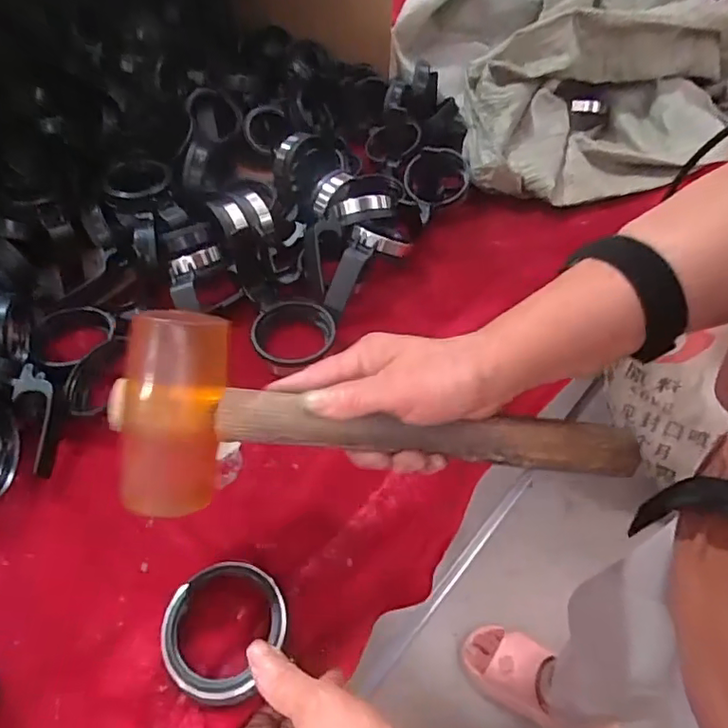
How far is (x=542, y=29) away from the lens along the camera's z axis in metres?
0.63

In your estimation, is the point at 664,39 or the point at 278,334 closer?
the point at 278,334

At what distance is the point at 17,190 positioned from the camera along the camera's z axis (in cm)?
48.6

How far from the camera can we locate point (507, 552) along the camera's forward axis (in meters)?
1.06

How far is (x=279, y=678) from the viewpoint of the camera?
0.29m

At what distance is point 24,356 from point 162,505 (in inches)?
10.47

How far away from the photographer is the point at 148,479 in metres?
0.28

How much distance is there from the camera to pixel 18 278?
478 mm

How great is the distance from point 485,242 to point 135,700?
1.641ft

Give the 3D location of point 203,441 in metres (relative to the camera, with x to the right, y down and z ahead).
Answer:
(-0.088, 0.042, 0.292)

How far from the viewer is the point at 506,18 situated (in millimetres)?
767

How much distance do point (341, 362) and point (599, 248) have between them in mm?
156

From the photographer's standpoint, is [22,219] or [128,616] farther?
[22,219]

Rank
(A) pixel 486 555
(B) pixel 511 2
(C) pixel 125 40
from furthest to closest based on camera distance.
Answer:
(A) pixel 486 555 → (B) pixel 511 2 → (C) pixel 125 40

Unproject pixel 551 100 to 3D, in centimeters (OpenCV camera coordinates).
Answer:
(23.2, -32.9, 66.8)

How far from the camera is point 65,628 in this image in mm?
329

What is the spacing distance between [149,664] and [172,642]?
0.080 feet

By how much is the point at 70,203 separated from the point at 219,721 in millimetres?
452

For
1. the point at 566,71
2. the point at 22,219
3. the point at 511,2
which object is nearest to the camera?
the point at 22,219

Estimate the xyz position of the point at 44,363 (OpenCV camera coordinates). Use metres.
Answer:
(-0.272, -0.001, 0.442)

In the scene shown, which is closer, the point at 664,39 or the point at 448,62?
the point at 664,39

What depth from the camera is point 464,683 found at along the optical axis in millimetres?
960

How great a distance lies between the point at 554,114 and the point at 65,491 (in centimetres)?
65.9
